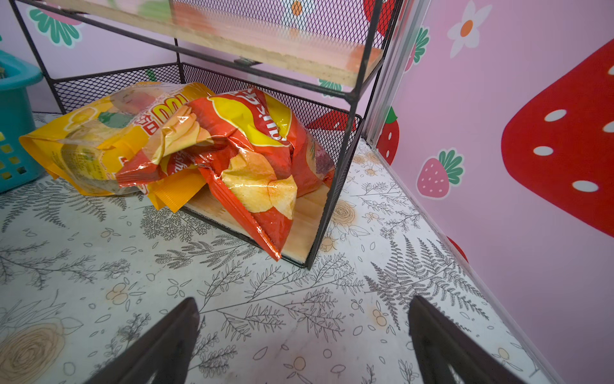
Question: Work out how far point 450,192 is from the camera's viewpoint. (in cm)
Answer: 32.8 centimetres

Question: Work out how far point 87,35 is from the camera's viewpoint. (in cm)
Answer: 33.2 centimetres

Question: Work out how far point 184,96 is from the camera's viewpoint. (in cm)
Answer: 22.1 centimetres

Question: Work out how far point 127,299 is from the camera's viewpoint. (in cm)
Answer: 17.0 centimetres

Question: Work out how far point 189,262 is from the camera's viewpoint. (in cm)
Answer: 20.0 centimetres

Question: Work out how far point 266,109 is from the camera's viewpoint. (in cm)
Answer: 18.1 centimetres

